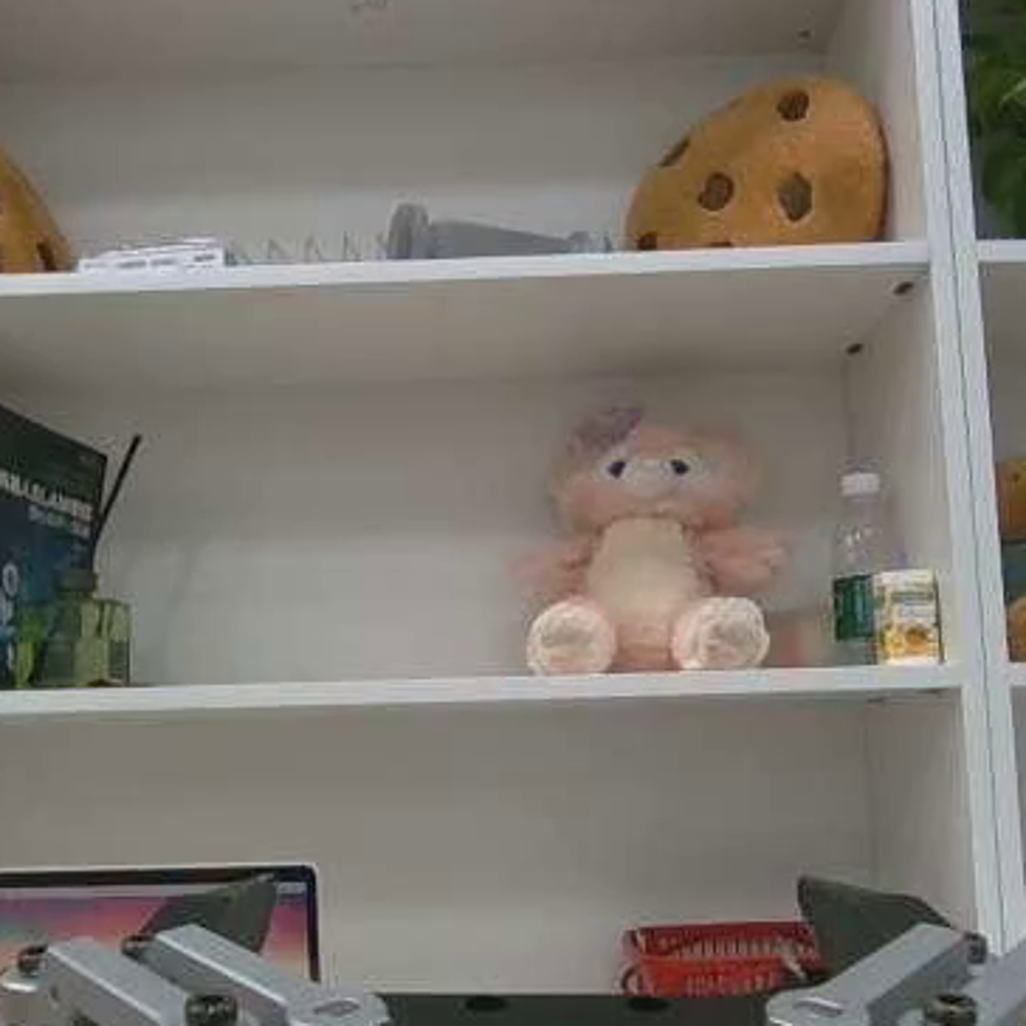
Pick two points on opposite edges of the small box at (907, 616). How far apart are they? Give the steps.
True size ≈ 7.6 cm
Opposite edges: (907, 570), (907, 663)
Apparent size = 663 - 570 = 93 px
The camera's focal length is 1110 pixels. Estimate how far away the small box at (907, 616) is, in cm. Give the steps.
Depth = focal length · true size / apparent size = 1110 · 7.6 / 93 = 90.7 cm
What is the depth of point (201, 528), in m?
1.118
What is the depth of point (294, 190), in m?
1.155
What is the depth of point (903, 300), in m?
0.948
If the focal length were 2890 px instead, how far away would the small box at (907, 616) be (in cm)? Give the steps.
Depth = focal length · true size / apparent size = 2890 · 7.6 / 93 = 236.2 cm
